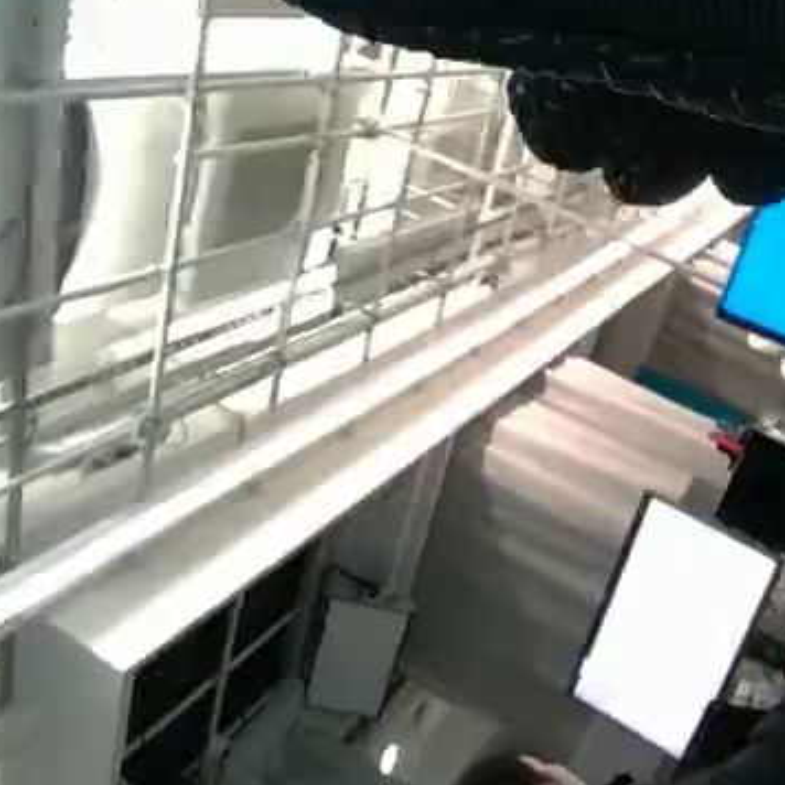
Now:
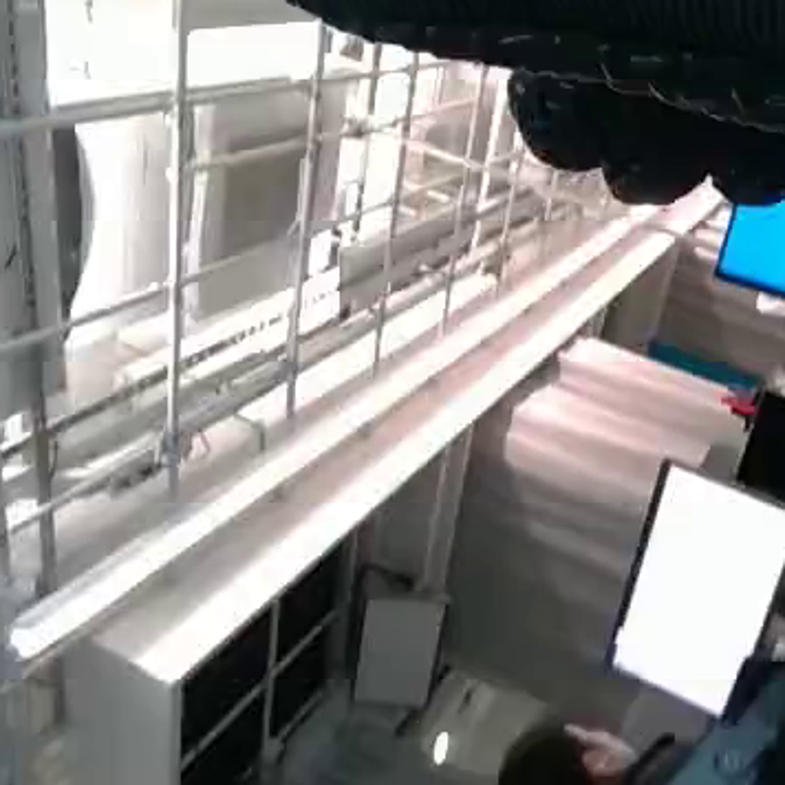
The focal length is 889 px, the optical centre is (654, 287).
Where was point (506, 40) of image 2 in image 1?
on the gripper
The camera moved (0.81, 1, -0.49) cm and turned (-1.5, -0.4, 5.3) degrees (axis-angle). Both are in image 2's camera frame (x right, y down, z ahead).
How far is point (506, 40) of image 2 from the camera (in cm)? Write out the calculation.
Same point in image 1: it moves with the camera, so can't triangulate
Depth ≈ 7.5 cm
